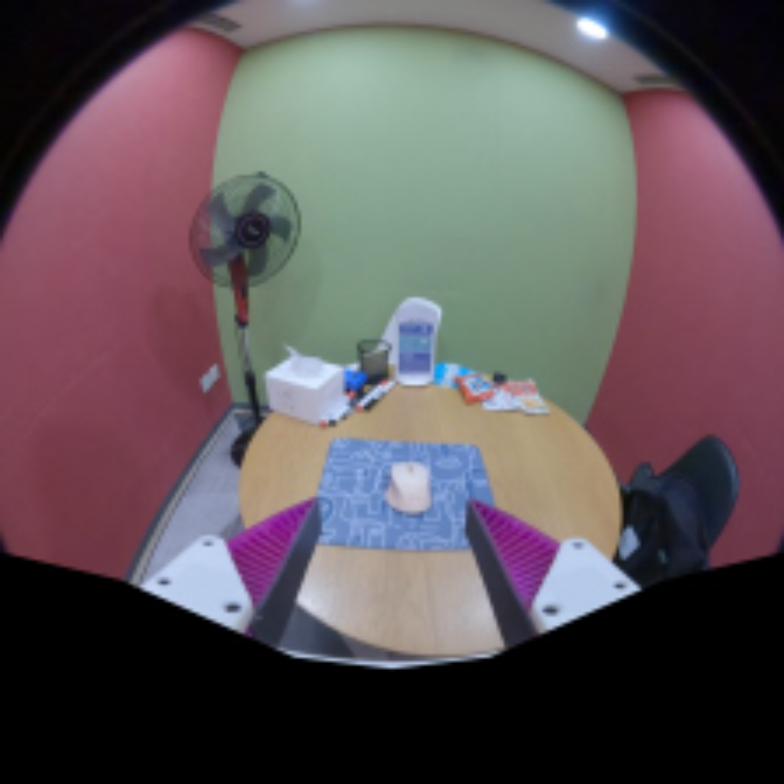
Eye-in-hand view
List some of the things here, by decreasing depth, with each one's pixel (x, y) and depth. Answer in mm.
1. black standing fan: [246, 229]; 860 mm
2. black mesh pen holder: [372, 355]; 787 mm
3. orange snack packet: [474, 390]; 775 mm
4. white electronic device: [411, 330]; 767 mm
5. white tissue box: [306, 397]; 624 mm
6. white computer mouse: [411, 481]; 474 mm
7. blue mouse pad: [355, 512]; 455 mm

